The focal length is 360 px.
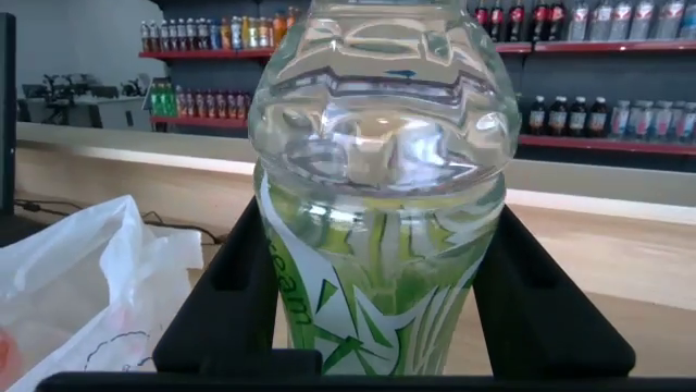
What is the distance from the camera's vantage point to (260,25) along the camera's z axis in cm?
184.5

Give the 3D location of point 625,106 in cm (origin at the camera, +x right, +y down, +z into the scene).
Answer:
(115.6, -38.1, 146.4)

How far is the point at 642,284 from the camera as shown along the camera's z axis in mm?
395

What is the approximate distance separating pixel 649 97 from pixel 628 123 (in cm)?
23.3

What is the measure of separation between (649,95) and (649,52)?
180mm

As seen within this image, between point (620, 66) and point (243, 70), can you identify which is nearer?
point (620, 66)

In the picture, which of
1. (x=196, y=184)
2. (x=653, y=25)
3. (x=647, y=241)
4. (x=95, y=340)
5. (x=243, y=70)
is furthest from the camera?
(x=243, y=70)

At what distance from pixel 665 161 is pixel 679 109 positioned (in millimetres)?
228

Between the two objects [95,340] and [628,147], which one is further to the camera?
[628,147]

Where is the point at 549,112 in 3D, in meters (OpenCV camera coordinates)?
(0.908, -0.382, 1.586)

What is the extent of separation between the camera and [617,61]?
5.104 ft

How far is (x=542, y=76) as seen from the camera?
168.1cm

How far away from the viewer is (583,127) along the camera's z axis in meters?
1.540

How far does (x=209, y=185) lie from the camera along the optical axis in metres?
0.583

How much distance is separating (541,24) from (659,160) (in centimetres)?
76.9

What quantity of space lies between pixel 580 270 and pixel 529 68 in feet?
5.159

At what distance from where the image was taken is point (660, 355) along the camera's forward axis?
1.112ft

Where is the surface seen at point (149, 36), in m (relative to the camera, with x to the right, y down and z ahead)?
(-1.069, -0.873, 1.905)

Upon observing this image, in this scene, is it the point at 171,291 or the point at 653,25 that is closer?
the point at 171,291

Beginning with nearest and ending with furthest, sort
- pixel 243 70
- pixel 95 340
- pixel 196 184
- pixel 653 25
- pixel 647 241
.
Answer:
pixel 95 340 < pixel 647 241 < pixel 196 184 < pixel 653 25 < pixel 243 70

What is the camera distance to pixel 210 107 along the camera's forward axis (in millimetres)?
2046

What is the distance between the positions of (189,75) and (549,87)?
2.026 metres

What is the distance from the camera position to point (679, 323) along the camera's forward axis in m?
0.373
